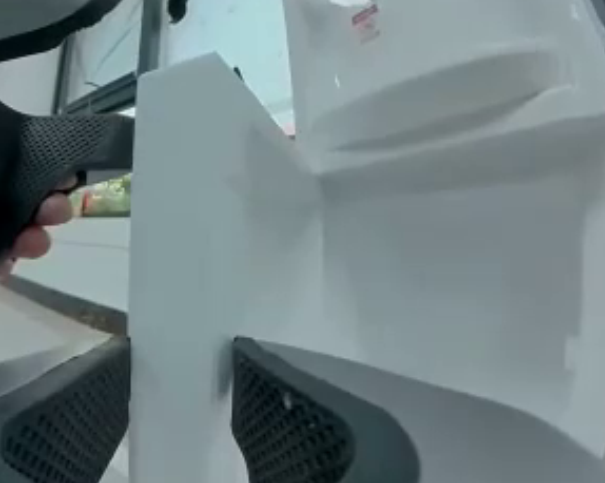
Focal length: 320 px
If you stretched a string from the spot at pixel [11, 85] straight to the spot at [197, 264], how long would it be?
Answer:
2.30 m.
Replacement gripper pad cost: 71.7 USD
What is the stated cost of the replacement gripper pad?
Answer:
71.7 USD
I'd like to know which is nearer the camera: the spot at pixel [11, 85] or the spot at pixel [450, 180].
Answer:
The spot at pixel [450, 180].
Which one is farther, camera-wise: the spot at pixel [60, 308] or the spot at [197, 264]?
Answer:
The spot at pixel [60, 308].
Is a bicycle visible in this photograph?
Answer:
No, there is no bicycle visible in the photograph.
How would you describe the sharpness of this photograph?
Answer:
Somewhat soft and blurry
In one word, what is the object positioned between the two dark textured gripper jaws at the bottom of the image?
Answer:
Panel
